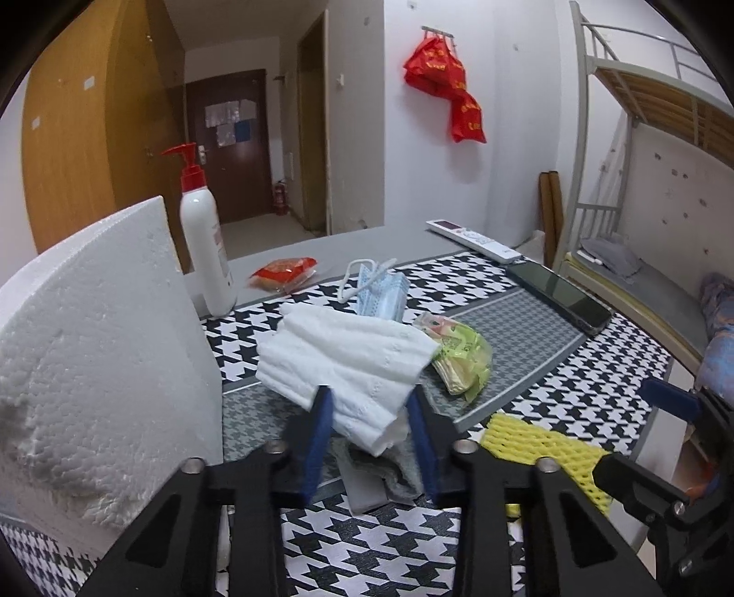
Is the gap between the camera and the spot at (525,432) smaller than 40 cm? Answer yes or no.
Yes

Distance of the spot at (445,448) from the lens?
7.7 cm

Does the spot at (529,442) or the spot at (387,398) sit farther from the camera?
The spot at (529,442)

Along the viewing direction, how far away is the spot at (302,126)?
210.6 cm

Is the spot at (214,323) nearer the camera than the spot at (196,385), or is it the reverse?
The spot at (196,385)

